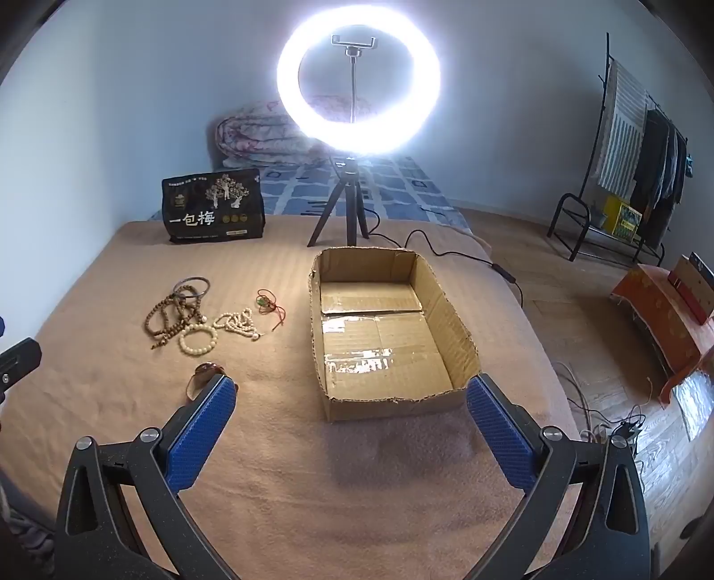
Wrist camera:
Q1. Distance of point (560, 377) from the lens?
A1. Close to 70.1 centimetres.

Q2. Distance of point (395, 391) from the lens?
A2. Close to 30.3 centimetres.

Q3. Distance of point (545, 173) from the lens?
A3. Close to 149.2 centimetres.

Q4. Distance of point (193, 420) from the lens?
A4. Close to 7.3 centimetres.

